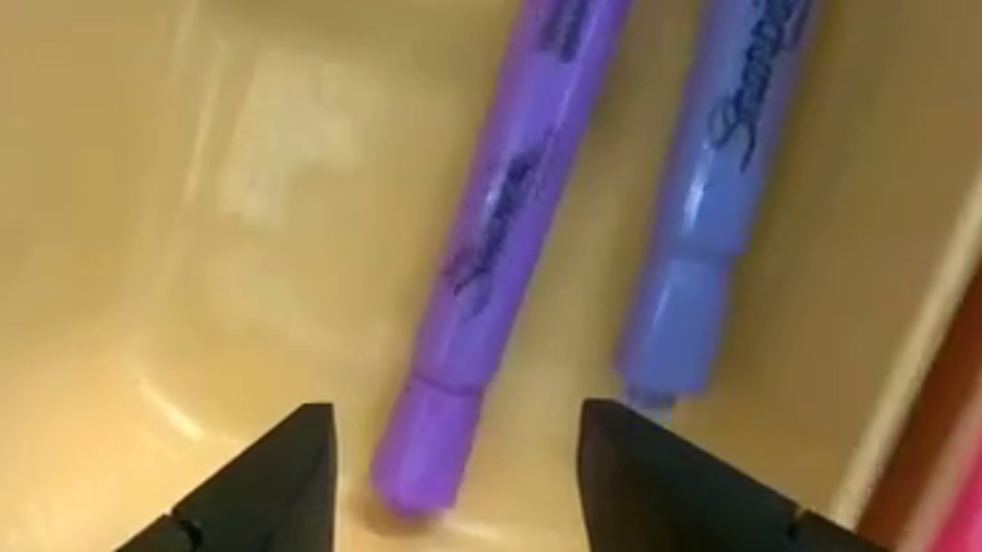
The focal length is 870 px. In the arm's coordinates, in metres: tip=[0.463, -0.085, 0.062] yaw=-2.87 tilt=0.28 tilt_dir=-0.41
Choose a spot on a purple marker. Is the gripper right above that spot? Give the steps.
Purple marker: at (516, 187)
Going straight down, the gripper lands at: (493, 342)
Offset right in the image ≈ 0.004 m
Offset up in the image ≈ 0.028 m
Image right, in the arm's axes = (cos(yaw), sin(yaw)) = (cos(-2.87), sin(-2.87)) = (-0.963, -0.268)
Image up, in the arm's axes = (-sin(yaw), cos(yaw)) = (0.268, -0.963)
Move = offset right × image right + offset up × image up = 0.004 × (-0.963, -0.268) + 0.028 × (0.268, -0.963) = (0.004, -0.028) m
Target = tip + move = (0.463, -0.085) + (0.004, -0.028) = (0.467, -0.113) m
Distance to move = √(0.004² + (-0.028)²) = 0.028 m
Lined up (within 0.02 m)? 0.028 ≥ 0.02, so no
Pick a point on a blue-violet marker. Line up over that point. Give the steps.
Blue-violet marker: at (749, 102)
Going straight down, the gripper lands at: (493, 342)
Offset right in the image ≈ 0.041 m
Offset up in the image ≈ 0.043 m
Image right, in the arm's axes = (cos(yaw), sin(yaw)) = (cos(-2.87), sin(-2.87)) = (-0.963, -0.268)
Image up, in the arm's axes = (-sin(yaw), cos(yaw)) = (0.268, -0.963)
Move = offset right × image right + offset up × image up = 0.041 × (-0.963, -0.268) + 0.043 × (0.268, -0.963) = (-0.028, -0.052) m
Target = tip + move = (0.463, -0.085) + (-0.028, -0.052) = (0.435, -0.137) m
Distance to move = √((-0.028)² + (-0.052)²) = 0.059 m
Lined up before the move (within 0.02 m)? 0.059 ≥ 0.02, so no
